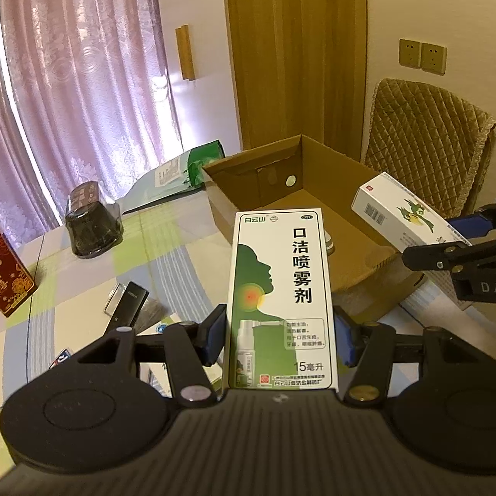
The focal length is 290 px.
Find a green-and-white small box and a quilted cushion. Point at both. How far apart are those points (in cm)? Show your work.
Green-and-white small box: at (279, 342), depth ≈ 13.0 cm
Quilted cushion: at (429, 136), depth ≈ 71.4 cm
Gap across the image ≈ 55.6 cm
Depth gap = 71.4 - 13.0 = 58.4 cm
Distance = sqrt(gap across the image^2 + depth gap^2) = sqrt(55.6^2 + 58.4^2) = 80.6 cm
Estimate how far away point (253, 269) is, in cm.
15.4
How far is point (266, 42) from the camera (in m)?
0.628
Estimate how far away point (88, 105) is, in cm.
106.2
